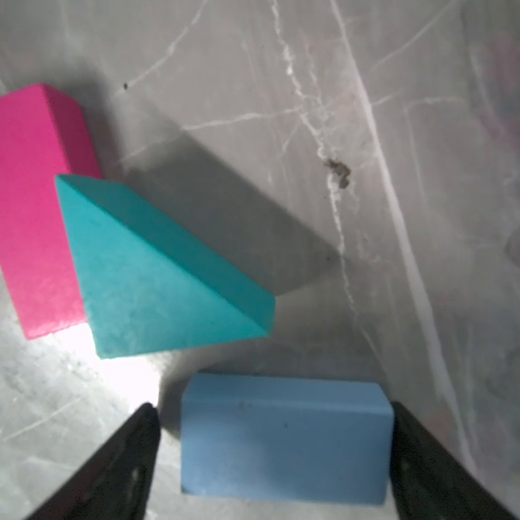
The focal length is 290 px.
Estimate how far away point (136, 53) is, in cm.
8.7
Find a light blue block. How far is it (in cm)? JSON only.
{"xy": [282, 440], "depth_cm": 8.0}
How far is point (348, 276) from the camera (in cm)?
9.2
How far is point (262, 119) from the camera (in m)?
0.088
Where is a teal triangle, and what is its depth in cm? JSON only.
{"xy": [157, 280], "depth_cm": 6.5}
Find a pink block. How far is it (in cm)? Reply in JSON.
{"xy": [21, 210], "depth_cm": 7.6}
